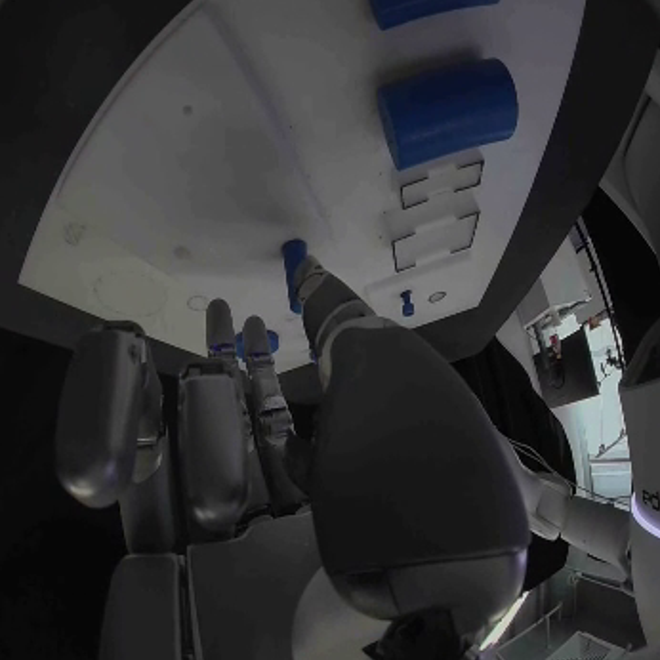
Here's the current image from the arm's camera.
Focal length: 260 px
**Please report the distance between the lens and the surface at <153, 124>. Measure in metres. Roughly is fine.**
0.08 m or so.

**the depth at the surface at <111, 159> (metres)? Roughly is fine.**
0.08 m.

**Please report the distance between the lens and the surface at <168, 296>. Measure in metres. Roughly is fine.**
Close to 0.19 m.

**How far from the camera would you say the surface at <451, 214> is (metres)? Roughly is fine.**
Estimated at 0.16 m.

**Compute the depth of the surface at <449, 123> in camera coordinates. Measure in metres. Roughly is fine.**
Looks like 0.09 m.

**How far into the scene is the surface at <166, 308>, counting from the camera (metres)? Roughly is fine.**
Maybe 0.21 m.

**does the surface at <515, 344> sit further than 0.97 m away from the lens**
Yes

